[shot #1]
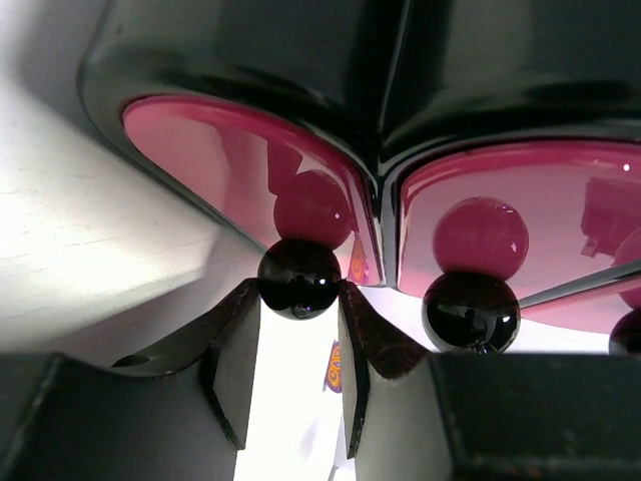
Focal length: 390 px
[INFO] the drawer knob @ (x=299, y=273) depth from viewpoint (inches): 5.2
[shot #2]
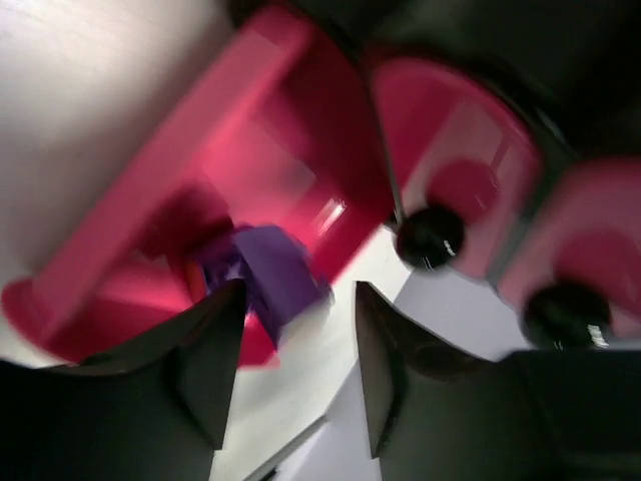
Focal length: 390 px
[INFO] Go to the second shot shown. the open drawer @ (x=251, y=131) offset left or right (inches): 0.9 to the left
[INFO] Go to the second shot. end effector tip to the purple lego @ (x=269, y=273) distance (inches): 0.5
